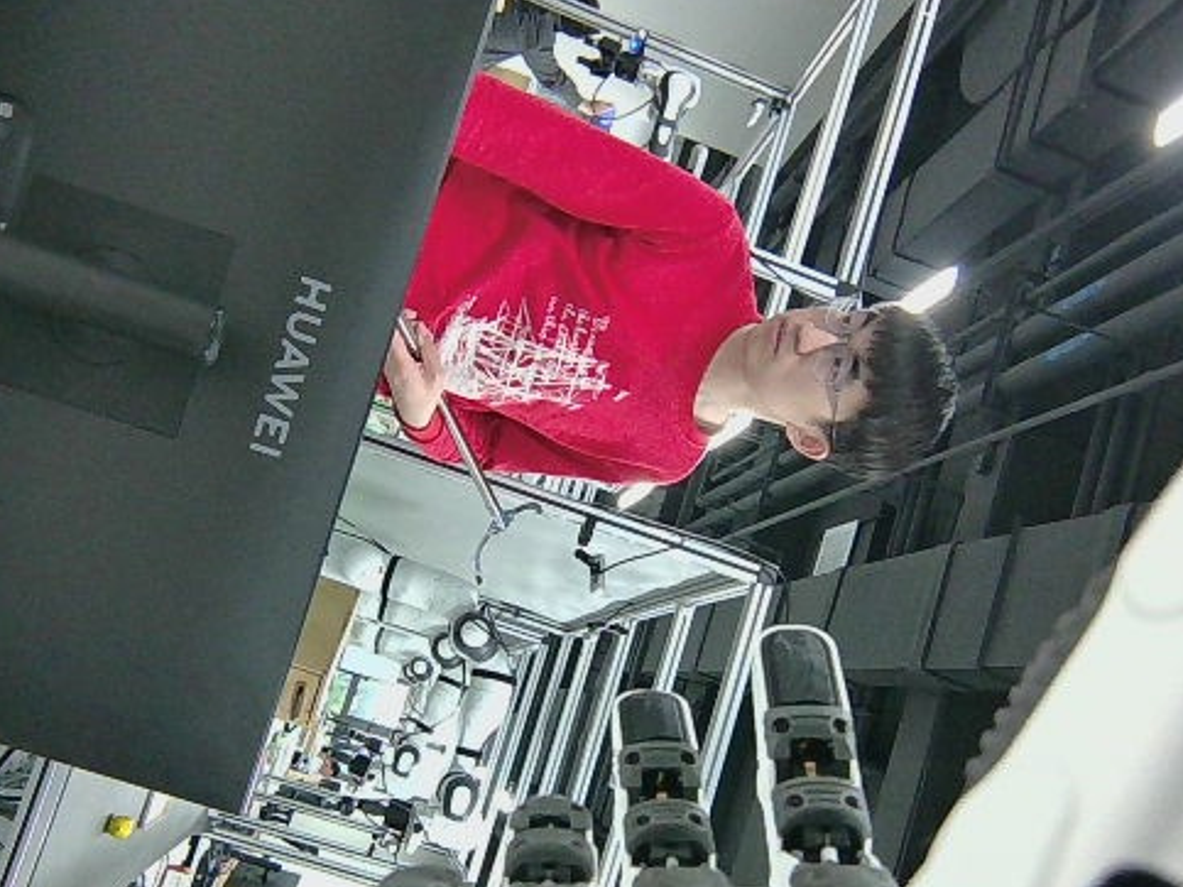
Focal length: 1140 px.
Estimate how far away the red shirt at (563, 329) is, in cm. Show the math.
Actual size ≈ 49.8 cm
Opposite edges: (505, 472), (637, 150)
Apparent size = √((637 − 505)² + (472 − 150)²) = 348 px
Depth = focal length × actual size / apparent size = 1140 × 49.8 / 348 = 163.1 cm
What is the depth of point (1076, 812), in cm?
8.8
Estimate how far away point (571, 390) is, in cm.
158.2
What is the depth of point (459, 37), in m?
0.663
